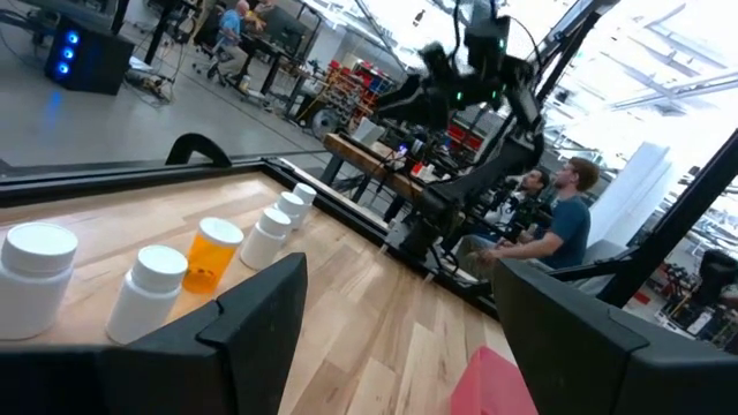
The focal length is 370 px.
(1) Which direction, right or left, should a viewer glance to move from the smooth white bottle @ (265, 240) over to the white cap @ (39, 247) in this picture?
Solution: left
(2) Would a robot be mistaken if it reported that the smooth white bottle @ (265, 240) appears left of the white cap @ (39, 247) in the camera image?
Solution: yes
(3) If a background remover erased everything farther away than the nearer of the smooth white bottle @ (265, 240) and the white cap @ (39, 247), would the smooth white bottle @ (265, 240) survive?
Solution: no
